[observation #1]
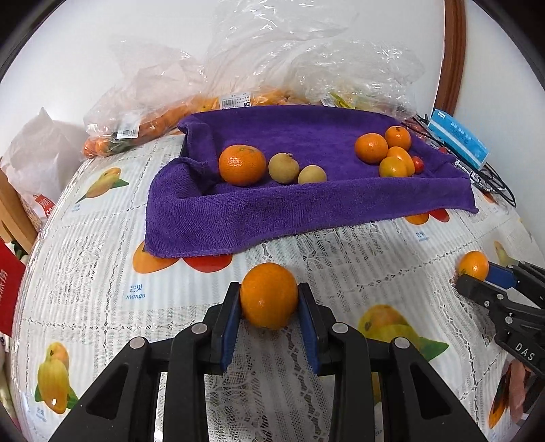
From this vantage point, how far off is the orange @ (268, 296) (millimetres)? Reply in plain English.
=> Around 98 millimetres.
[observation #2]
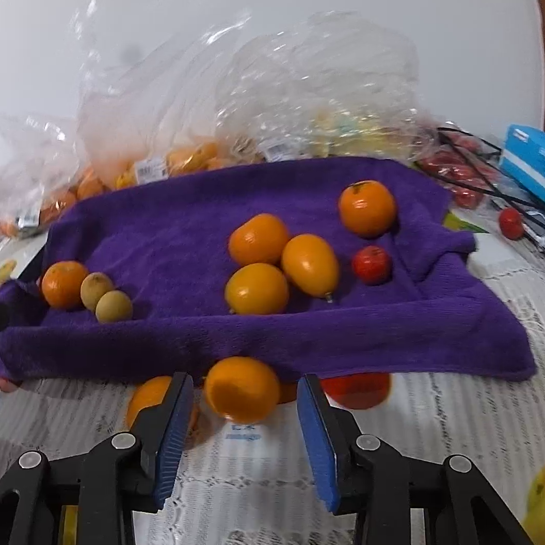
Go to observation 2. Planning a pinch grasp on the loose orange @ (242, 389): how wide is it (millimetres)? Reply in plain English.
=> Close to 34 millimetres.
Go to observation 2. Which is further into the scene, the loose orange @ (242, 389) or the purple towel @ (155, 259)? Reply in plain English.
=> The purple towel is further.
